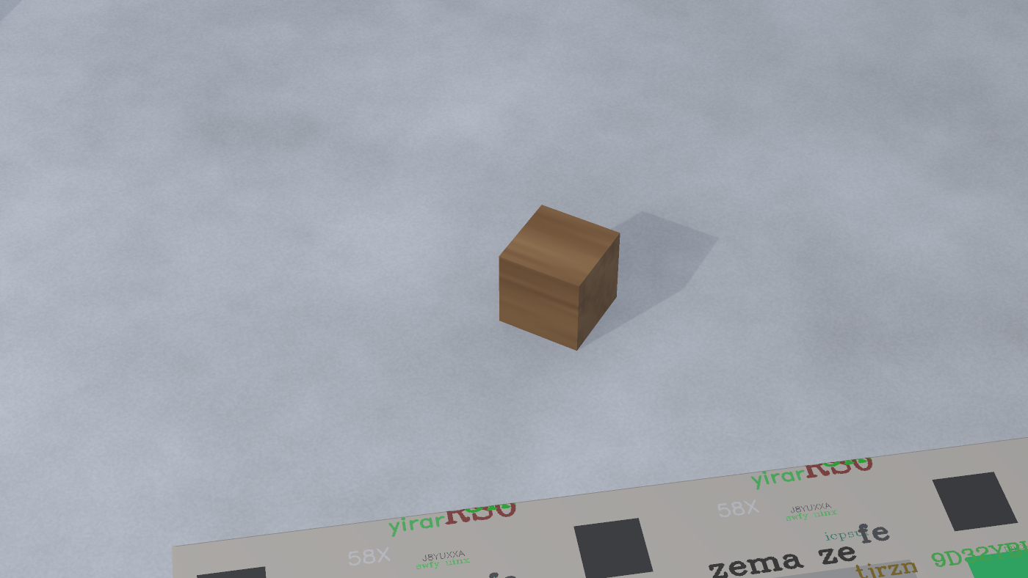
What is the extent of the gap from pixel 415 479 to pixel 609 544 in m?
0.132

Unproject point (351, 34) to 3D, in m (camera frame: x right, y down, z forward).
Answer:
(-0.049, -0.077, 0.533)

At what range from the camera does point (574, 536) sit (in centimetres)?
28.0

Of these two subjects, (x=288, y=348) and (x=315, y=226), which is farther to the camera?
(x=315, y=226)

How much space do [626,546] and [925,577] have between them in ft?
0.154

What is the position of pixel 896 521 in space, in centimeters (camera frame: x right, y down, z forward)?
(6.2, 3.8, 28.2)

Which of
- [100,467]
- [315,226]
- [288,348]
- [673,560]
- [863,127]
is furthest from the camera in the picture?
[863,127]

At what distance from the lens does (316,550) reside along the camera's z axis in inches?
10.96

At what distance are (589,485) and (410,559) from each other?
0.430 feet

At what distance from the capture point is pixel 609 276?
43.8cm

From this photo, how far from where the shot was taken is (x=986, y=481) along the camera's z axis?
0.289 meters

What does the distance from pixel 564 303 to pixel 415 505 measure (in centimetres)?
6.3

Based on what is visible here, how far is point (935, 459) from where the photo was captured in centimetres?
29.2

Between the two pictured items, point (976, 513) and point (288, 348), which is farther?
point (288, 348)

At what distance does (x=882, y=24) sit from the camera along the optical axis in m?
0.536

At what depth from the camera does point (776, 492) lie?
0.941 feet

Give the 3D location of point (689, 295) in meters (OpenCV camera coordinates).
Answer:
(0.045, 0.002, 0.450)

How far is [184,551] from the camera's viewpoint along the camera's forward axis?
0.278 metres

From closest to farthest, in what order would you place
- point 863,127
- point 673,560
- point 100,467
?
point 673,560, point 100,467, point 863,127

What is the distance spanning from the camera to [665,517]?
11.15 inches

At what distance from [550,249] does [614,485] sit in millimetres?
62

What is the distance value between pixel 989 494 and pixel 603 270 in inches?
6.32
